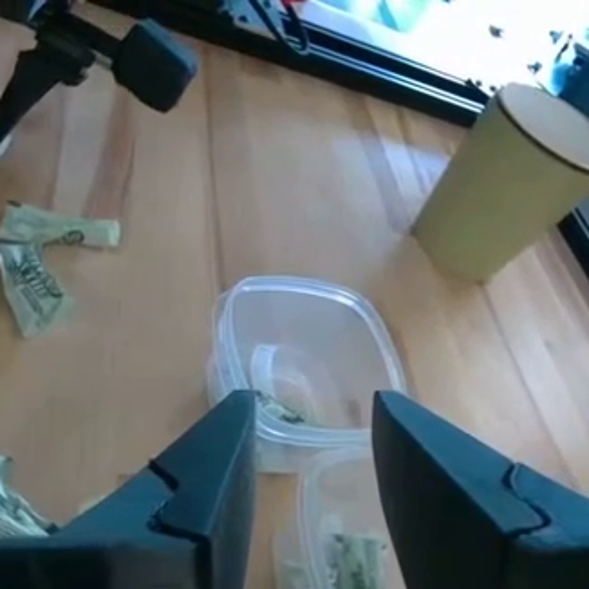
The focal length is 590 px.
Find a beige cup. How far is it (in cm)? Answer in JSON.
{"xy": [533, 161], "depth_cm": 36.6}
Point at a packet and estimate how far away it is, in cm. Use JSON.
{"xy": [40, 300], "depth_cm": 28.0}
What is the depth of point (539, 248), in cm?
51.9
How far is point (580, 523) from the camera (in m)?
0.063
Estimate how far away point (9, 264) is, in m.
0.285
